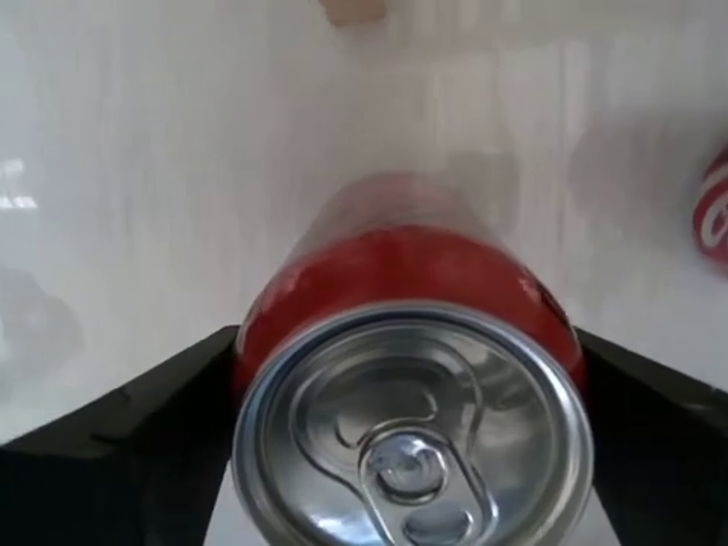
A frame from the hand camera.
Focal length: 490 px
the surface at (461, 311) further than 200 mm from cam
nope

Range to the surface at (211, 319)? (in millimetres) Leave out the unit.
199

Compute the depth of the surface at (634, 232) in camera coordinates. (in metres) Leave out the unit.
0.184

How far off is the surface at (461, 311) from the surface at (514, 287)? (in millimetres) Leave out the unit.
12

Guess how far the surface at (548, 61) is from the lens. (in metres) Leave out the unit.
0.169

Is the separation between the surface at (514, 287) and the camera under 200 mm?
yep

